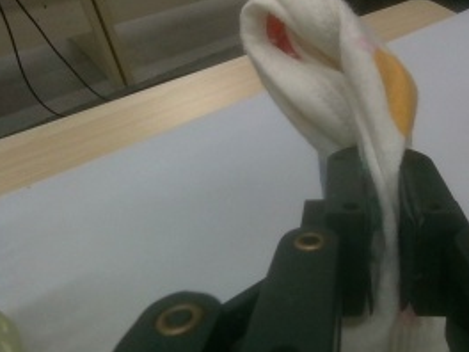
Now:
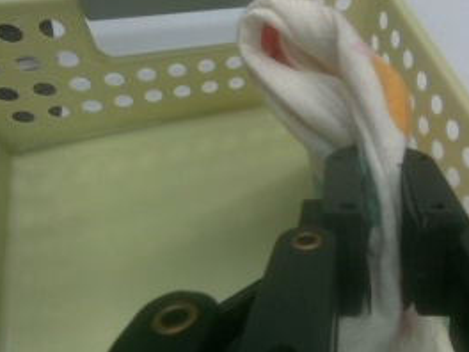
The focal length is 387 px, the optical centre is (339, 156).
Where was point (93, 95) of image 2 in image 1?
out of view
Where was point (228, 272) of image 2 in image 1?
out of view
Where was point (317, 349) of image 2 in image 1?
on the gripper
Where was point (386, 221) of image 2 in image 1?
moved
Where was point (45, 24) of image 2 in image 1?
out of view
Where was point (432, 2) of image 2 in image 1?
[157, 160]
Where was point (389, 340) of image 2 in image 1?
moved
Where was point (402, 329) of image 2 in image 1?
moved
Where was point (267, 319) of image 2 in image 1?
on the gripper
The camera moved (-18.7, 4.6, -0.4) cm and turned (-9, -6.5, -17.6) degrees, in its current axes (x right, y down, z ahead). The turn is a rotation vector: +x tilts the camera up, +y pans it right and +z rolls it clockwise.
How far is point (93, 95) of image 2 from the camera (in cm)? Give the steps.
In image 1: out of view, so can't triangulate
Depth by eye ≈ 19.3 cm
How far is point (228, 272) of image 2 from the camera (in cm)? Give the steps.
In image 1: out of view, so can't triangulate
Depth by eye ≈ 18.7 cm
